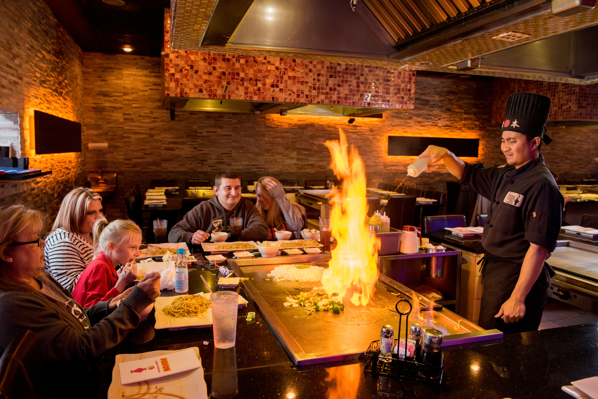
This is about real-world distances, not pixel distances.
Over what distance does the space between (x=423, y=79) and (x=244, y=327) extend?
1001cm

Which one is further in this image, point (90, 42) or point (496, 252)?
point (90, 42)

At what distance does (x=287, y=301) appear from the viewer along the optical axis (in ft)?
6.50

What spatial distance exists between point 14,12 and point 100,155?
176 inches

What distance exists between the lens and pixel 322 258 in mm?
2789

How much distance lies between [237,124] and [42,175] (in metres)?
5.31

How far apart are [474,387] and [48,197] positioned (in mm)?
5996

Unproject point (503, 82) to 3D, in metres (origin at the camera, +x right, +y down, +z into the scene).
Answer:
(5.42, -3.11, 10.50)

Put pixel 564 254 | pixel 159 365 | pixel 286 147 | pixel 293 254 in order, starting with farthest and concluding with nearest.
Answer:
1. pixel 286 147
2. pixel 564 254
3. pixel 293 254
4. pixel 159 365

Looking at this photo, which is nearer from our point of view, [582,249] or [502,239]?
[502,239]

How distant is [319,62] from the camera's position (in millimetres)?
6367

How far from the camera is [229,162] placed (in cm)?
910

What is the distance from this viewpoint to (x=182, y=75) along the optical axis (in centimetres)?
560

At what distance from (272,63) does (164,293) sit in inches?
191

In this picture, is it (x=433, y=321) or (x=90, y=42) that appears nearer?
(x=433, y=321)

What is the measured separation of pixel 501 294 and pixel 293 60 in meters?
5.01

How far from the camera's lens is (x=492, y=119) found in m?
10.9

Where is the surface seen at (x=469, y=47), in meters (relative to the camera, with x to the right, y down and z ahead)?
(0.71, -0.63, 1.64)

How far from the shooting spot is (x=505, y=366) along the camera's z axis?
136cm

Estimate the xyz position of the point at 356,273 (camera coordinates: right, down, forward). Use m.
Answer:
(0.32, 0.42, 2.23)

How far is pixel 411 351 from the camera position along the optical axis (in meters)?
1.32

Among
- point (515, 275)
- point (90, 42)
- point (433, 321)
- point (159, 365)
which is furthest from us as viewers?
point (90, 42)

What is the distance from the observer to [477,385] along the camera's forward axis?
124 centimetres
